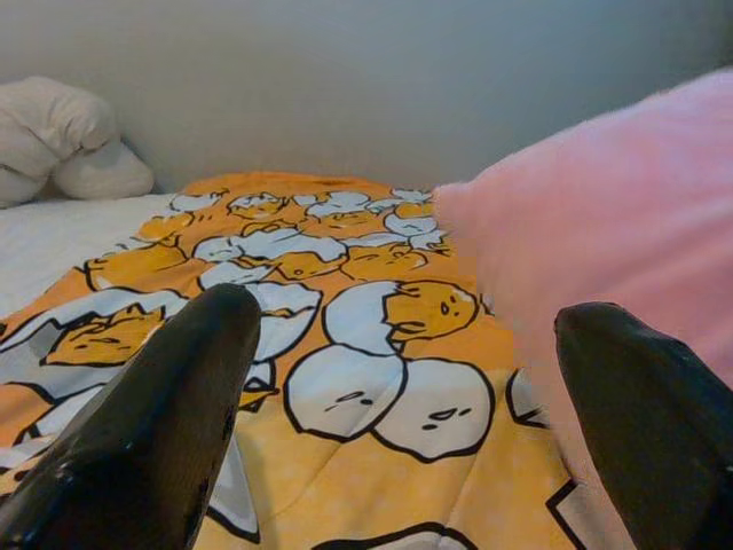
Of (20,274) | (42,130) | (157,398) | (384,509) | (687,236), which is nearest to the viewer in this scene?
(157,398)

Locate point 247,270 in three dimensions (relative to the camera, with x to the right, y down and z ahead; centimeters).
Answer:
(-17.3, -1.1, 65.1)

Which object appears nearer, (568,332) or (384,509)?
(568,332)

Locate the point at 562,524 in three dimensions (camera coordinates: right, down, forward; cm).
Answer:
(11.2, 14.3, 26.7)

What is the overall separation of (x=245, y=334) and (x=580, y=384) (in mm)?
68

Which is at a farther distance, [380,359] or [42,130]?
[42,130]

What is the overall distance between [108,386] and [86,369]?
0.43 m

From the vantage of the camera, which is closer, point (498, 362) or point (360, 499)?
point (360, 499)

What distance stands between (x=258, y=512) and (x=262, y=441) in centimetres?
6.9

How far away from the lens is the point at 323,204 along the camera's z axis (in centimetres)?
99.1

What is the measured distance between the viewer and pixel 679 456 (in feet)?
0.21

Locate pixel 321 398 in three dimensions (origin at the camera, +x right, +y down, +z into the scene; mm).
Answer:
(-41, 99, 383)

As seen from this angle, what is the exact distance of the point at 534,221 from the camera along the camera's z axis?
0.827ft

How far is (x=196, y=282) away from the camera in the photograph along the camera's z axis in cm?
61.3

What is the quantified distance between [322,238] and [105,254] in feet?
1.13

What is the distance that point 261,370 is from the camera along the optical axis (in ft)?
1.37

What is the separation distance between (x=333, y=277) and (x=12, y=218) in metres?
0.76

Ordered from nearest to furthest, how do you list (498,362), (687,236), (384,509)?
(687,236) → (384,509) → (498,362)

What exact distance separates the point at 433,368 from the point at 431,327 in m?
0.09

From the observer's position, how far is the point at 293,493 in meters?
0.29

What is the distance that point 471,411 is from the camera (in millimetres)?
355

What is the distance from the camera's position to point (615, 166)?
237mm

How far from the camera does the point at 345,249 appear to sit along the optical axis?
74.7cm
